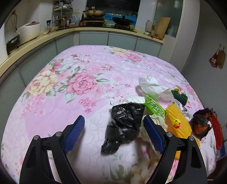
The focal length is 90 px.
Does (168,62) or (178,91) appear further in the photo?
(168,62)

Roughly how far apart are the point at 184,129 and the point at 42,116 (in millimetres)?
275

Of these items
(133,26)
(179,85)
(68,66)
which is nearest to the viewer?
(68,66)

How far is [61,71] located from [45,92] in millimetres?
88

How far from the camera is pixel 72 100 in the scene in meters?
0.170

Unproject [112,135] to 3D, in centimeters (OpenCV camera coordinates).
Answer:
(-0.1, 5.6, 10.9)

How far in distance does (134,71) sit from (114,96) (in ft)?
0.454

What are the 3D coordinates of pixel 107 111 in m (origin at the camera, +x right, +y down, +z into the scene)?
(-0.012, 0.034, 0.163)

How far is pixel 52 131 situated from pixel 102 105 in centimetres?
11.1

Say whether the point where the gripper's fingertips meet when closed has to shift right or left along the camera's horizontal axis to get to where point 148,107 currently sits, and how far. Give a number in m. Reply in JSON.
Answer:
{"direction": "right", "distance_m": 0.061}

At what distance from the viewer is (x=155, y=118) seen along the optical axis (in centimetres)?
12.0

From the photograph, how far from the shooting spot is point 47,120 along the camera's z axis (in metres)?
0.125

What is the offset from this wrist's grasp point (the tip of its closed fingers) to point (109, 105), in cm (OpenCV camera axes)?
(-0.7, -1.1, 4.3)

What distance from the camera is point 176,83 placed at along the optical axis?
27.6 cm

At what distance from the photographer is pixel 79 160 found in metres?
0.093

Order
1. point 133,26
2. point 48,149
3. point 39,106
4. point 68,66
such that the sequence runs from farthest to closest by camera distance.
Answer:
point 133,26 → point 68,66 → point 39,106 → point 48,149

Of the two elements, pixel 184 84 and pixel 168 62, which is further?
pixel 168 62

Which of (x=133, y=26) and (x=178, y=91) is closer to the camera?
(x=178, y=91)

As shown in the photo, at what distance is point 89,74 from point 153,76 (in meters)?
0.214

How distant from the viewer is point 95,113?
0.157m

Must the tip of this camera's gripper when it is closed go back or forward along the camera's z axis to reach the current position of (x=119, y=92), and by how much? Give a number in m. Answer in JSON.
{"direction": "forward", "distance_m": 0.073}

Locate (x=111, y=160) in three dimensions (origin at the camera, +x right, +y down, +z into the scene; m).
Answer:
(-0.003, 0.098, 0.101)

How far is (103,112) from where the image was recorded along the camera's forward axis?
0.528ft

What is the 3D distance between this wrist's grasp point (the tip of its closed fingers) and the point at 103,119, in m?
0.029

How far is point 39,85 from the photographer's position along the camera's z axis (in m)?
0.179

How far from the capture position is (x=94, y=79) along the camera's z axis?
22.4 cm

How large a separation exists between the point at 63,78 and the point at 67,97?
73mm
